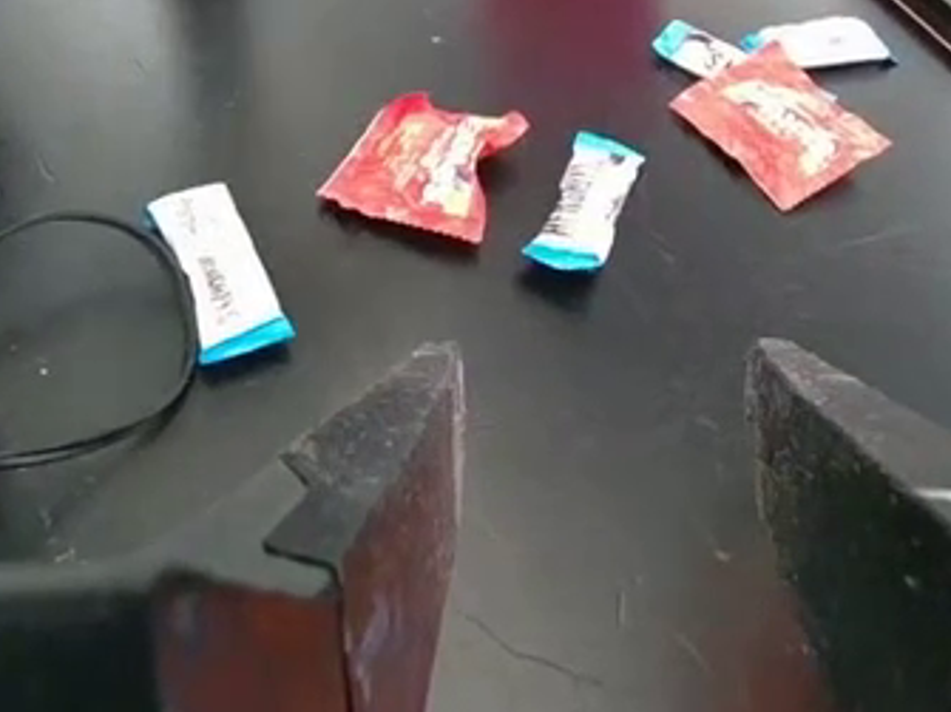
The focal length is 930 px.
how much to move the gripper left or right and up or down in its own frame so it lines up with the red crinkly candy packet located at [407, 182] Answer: 6.0 cm to the left, then 6.5 cm down
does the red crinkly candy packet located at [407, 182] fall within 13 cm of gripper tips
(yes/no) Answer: no
